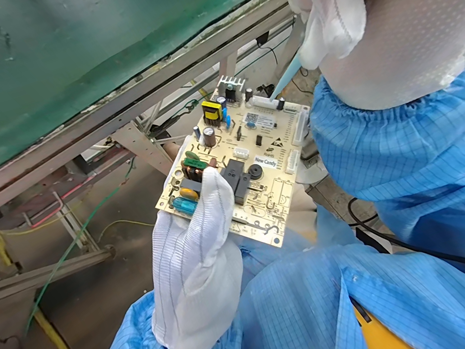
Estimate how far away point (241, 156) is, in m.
0.16
